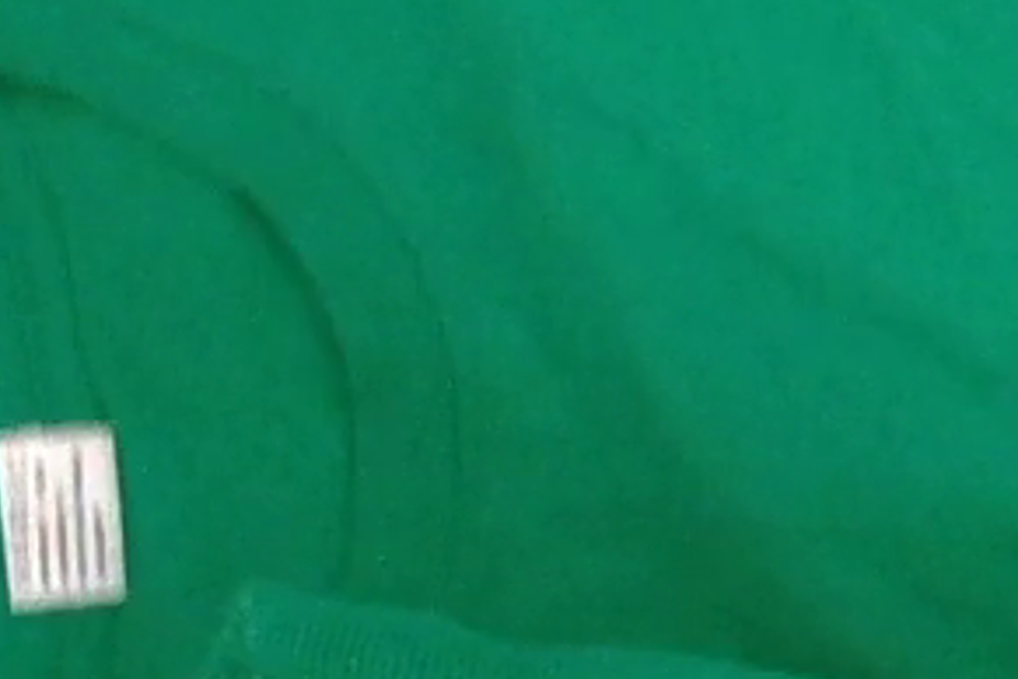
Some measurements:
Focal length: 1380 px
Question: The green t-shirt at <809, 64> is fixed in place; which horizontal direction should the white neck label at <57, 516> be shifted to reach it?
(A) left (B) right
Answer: (B)

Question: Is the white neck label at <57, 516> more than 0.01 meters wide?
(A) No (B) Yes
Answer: (B)

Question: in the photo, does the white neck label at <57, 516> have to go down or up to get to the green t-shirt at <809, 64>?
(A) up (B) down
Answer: (A)

